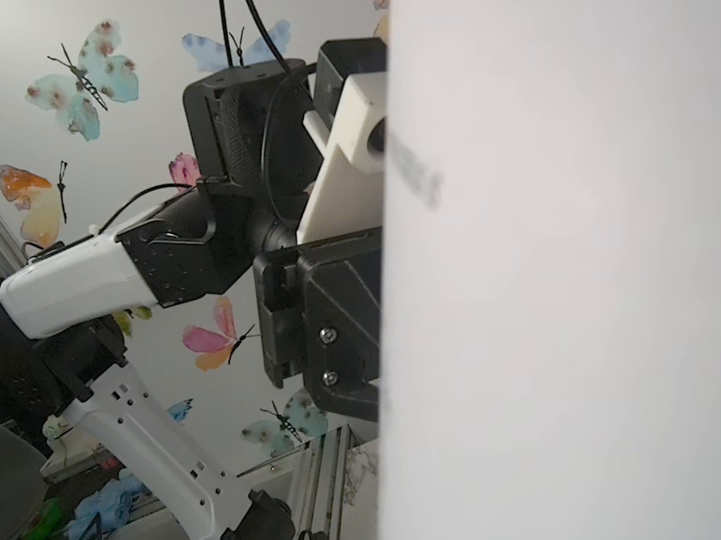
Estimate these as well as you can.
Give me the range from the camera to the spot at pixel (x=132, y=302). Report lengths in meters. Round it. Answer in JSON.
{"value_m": 0.36}

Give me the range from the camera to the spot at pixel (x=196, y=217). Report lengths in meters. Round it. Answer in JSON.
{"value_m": 0.31}

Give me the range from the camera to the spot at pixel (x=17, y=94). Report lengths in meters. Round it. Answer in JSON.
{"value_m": 0.72}

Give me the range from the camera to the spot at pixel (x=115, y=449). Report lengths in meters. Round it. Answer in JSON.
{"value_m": 0.50}

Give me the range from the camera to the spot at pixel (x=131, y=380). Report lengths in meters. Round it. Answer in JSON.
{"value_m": 0.52}

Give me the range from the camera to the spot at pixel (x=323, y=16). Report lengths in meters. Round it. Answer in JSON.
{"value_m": 0.70}

